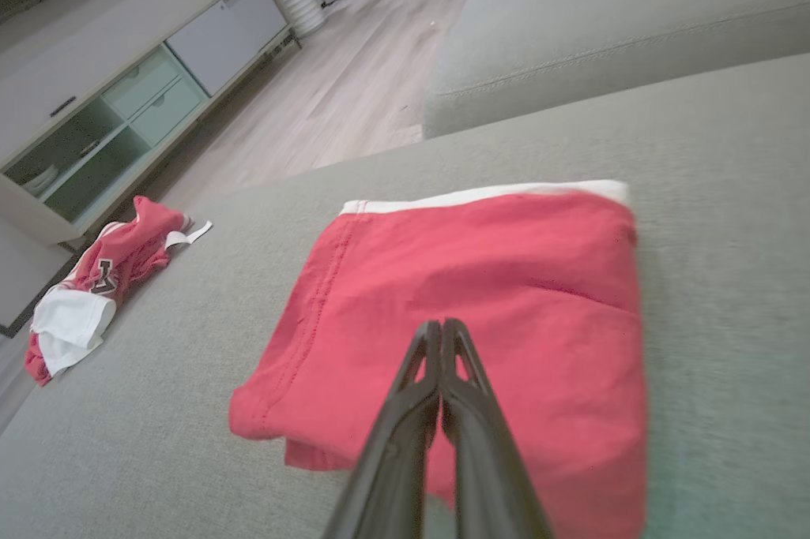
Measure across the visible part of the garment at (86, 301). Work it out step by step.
Physical span ≈ 24.0 cm
Endpoints: (28, 371), (167, 207)
Span in pixels = √((167 - 28)² + (371 - 207)²) = 215 px
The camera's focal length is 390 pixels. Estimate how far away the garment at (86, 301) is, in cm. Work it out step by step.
Depth = focal length × physical span / span in pixels = 390 × 24.0 / 215 = 43.5 cm
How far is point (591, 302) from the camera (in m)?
0.153
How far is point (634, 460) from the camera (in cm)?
12.4
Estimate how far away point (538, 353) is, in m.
0.148
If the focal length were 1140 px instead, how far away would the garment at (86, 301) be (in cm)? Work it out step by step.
Depth = focal length × physical span / span in pixels = 1140 × 24.0 / 215 = 127.3 cm
